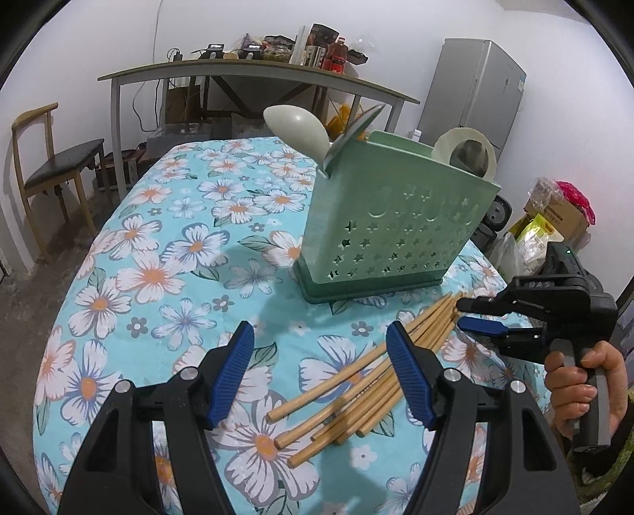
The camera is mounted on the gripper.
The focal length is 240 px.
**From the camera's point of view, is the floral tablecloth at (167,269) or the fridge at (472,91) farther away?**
The fridge.

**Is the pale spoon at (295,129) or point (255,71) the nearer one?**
The pale spoon at (295,129).

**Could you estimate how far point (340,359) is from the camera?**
6.8 inches.

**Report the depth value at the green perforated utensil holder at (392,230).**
7.2 inches.

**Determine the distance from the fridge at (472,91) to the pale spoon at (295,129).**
80.0 inches.

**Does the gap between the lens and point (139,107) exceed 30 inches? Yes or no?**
Yes.

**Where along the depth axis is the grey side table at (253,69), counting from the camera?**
23.0 inches.

